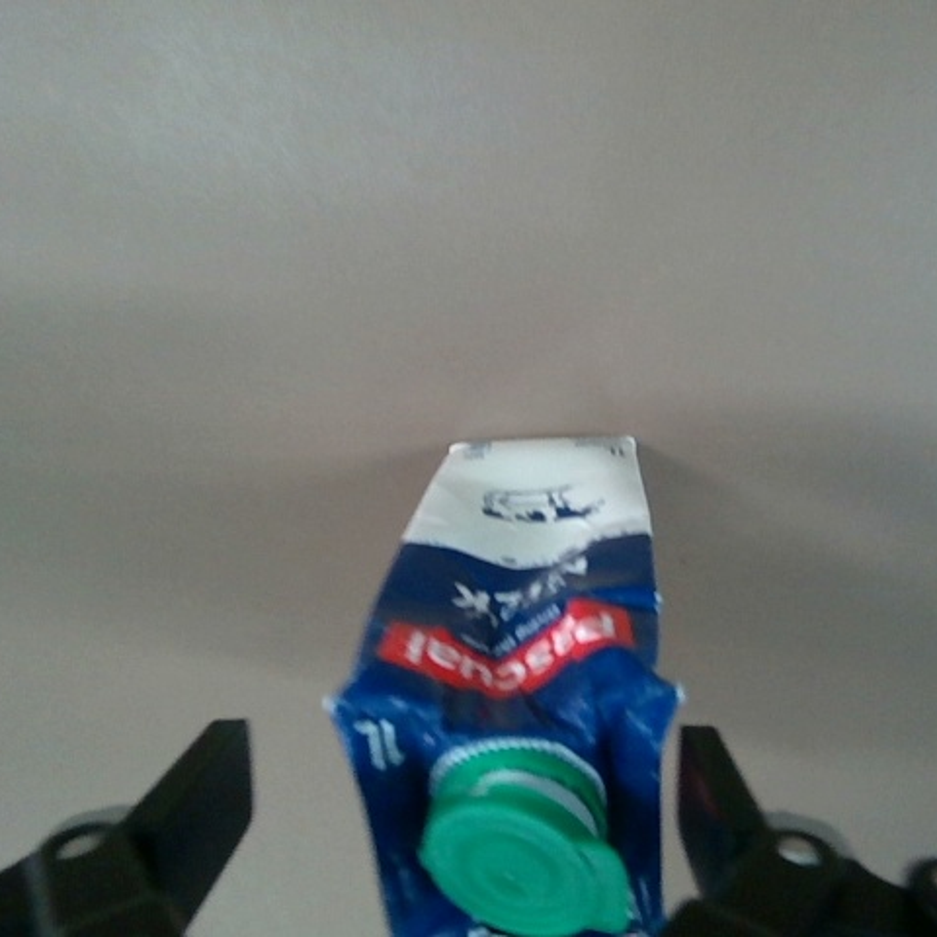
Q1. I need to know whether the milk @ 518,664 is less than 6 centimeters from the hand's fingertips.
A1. Yes

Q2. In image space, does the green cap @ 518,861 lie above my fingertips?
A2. No

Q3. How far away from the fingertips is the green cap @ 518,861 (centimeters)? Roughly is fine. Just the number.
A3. 5

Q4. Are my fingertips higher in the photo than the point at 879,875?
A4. Yes

